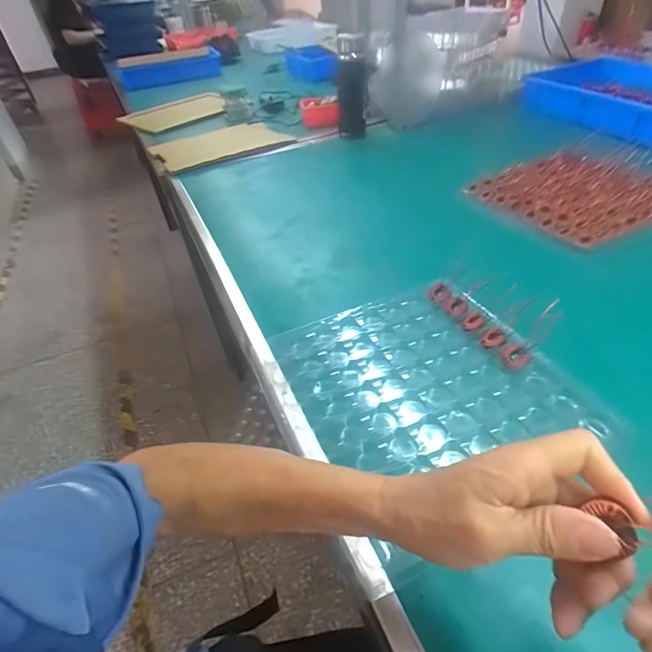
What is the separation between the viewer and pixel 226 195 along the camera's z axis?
86.3 cm

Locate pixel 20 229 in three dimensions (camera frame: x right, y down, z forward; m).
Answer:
(-1.572, -0.498, 2.097)

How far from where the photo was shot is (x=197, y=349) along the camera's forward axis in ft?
4.867

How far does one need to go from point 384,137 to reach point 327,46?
80.6cm

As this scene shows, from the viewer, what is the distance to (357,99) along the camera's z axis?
1.097 m

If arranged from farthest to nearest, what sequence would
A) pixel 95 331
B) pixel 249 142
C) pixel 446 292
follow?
1. pixel 95 331
2. pixel 249 142
3. pixel 446 292

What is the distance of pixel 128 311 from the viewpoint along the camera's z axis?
65.36 inches

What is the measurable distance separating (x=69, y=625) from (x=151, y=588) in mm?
886

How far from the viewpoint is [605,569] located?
195 millimetres

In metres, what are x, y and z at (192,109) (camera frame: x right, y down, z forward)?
(-0.445, -0.723, 1.358)

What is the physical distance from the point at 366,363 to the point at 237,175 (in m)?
0.669

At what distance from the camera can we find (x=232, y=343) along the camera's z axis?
4.743 ft

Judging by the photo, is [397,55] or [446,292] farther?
[397,55]

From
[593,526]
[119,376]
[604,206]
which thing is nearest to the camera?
[593,526]

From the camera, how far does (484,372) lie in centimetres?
44.3

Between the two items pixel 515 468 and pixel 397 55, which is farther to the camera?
pixel 397 55

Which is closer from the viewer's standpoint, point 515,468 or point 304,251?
point 515,468

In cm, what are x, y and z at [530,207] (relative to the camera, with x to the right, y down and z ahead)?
(35.0, -20.2, 69.5)

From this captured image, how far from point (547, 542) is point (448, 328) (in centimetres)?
32.5

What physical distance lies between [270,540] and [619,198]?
1029 millimetres

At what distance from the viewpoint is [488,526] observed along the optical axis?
19.8cm

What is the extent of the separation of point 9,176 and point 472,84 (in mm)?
2268

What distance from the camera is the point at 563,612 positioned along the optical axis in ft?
0.661
